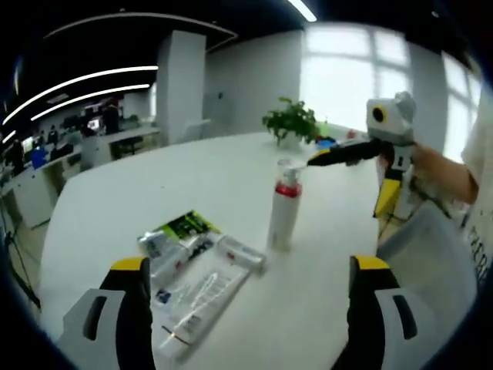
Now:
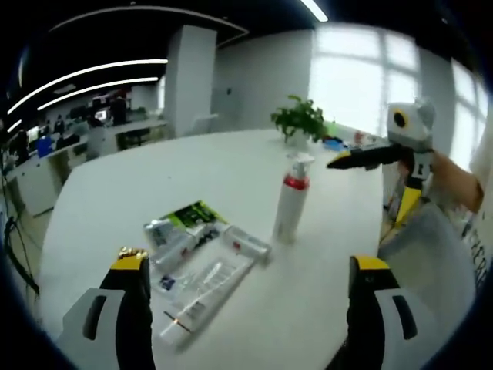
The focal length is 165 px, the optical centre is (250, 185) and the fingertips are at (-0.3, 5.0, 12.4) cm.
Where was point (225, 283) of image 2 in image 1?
[220, 296]
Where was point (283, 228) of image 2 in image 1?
[278, 236]
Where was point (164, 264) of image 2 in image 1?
[159, 278]
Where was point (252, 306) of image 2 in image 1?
[248, 317]
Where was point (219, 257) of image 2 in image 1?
[214, 269]
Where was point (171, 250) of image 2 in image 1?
[165, 263]
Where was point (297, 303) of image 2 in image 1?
[295, 311]
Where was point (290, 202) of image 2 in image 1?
[283, 210]
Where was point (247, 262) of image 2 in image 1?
[242, 272]
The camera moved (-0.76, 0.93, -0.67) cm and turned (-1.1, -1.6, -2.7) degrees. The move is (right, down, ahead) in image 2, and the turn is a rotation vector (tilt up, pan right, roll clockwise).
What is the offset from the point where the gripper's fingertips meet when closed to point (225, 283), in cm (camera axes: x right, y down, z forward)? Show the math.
In image 1: (220, 296)
Lens distortion: too large to triangulate
Depth by eye ~ 19.5 cm
Right of the camera ~ -3.4 cm
Down from the camera ~ 13.5 cm
Offset = (right, down, depth) - fingertips = (-3.4, 13.5, 19.5) - (-0.3, 5.0, 12.4) = (-3.1, 8.5, 7.1) cm
Between the fingers? no
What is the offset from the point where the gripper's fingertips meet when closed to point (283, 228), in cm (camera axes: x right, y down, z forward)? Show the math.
In image 1: (278, 236)
Lens distortion: small
Without the rotation = (278, 236) rotated by (1.1, 1.6, 2.7) degrees = (280, 234)
Parallax in y = 234 - 228 = 6 px, too small to triangulate
Depth by eye ~ 28.4 cm
Right of the camera ~ 5.9 cm
Down from the camera ~ 7.7 cm
Offset = (right, down, depth) - fingertips = (5.9, 7.7, 28.4) - (-0.3, 5.0, 12.4) = (6.2, 2.7, 16.0) cm
Between the fingers? no
